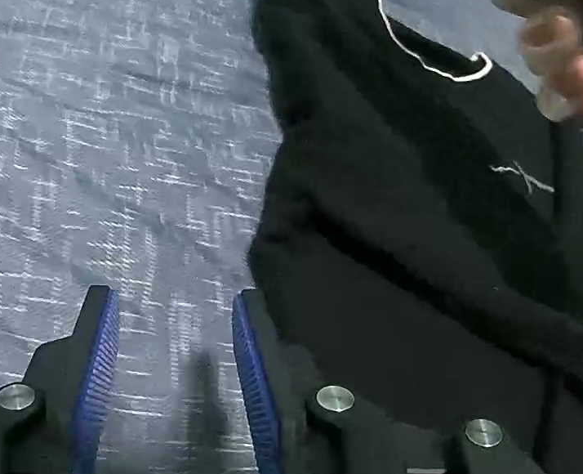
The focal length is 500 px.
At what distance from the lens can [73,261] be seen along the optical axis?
15.2cm

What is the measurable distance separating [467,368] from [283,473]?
0.166 meters

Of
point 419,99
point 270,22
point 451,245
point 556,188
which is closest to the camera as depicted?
point 451,245

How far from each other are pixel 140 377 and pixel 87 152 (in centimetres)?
8.8

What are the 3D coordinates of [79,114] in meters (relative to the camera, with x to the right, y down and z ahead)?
(-0.084, -0.049, 0.184)

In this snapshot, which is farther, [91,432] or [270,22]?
[270,22]

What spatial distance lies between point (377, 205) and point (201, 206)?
0.080 metres

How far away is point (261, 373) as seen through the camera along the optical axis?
9.5 centimetres

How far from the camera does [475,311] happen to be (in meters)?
0.226

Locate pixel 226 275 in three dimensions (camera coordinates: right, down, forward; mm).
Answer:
(-23, 14, 183)

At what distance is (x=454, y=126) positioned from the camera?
0.333 meters

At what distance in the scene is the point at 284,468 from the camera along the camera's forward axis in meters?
0.073

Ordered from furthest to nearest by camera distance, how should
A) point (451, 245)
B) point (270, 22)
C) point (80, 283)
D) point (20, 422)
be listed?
1. point (270, 22)
2. point (451, 245)
3. point (80, 283)
4. point (20, 422)

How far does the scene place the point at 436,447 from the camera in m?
0.081

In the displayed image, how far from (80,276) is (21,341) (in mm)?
30

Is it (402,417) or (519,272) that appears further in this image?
(519,272)

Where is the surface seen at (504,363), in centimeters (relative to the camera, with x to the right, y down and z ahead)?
(10.8, 6.4, 23.1)

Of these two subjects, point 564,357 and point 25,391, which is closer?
point 25,391

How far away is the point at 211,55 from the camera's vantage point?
249 mm

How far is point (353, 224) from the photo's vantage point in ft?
0.683

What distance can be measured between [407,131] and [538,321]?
0.132m

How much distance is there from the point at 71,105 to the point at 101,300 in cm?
11.2

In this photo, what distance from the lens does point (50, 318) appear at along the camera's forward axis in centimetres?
13.8
